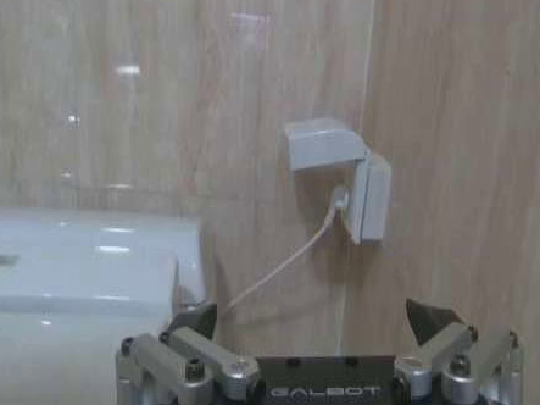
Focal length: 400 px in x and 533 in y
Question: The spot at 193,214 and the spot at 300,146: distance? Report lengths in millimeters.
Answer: Best guess: 206mm.

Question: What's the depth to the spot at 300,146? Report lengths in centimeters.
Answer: Around 48.0cm.

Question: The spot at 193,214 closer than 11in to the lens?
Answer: No.

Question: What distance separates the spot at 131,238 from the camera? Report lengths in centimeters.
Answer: 48.8cm.

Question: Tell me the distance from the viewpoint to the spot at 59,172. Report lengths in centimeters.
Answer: It's about 60.3cm away.

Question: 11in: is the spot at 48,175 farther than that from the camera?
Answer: Yes.

